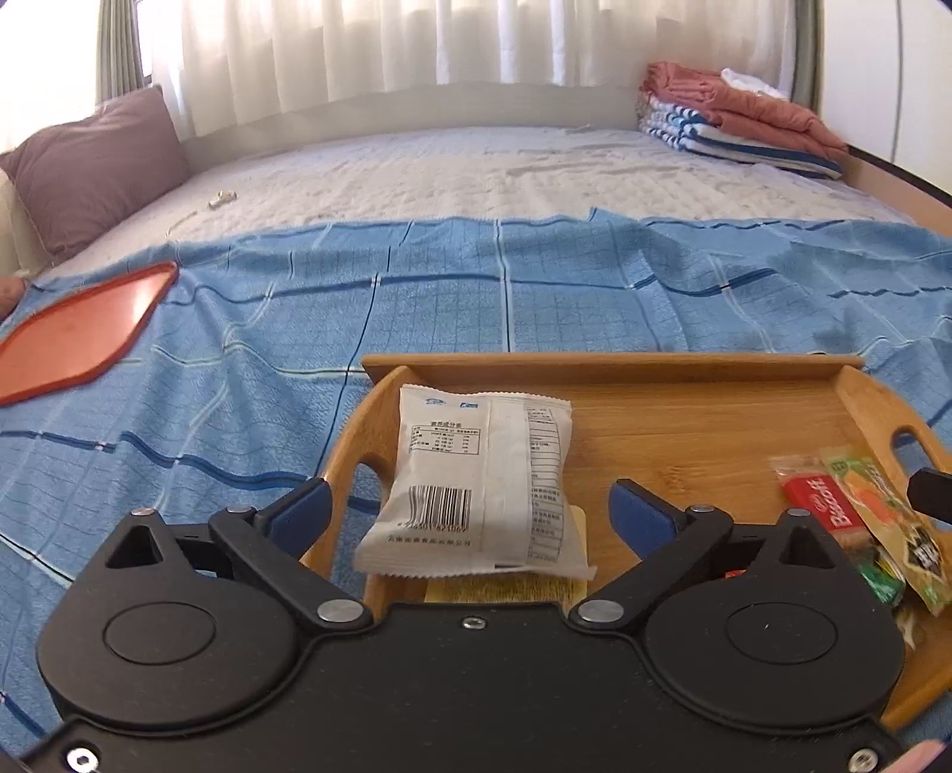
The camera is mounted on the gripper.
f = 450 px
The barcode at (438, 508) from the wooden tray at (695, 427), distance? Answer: Just about 15.9 cm.
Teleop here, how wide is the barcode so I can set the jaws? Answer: It measures about 2.4 cm.
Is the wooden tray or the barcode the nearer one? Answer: The barcode.
